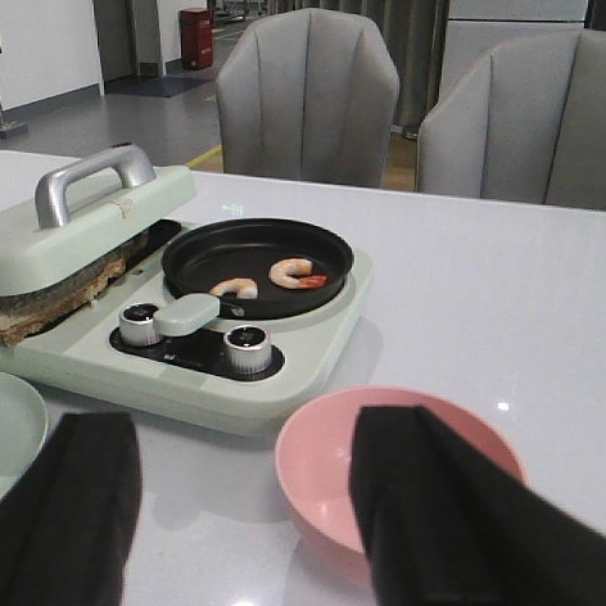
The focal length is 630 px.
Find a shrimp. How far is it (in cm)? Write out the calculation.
Pixel: (243, 288)
Opposite edges: (212, 288), (257, 288)
Size in pixels = 257 - 212 = 45 px
Physical size: about 3.9 cm
Distance from the camera = focal length * physical size / size in pixels = 630 * 3.9 / 45 = 54.6 cm
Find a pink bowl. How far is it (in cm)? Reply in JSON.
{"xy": [312, 458], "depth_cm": 38.3}
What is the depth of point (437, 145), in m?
1.215
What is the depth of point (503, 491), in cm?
7.9
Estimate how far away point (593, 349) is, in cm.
54.0
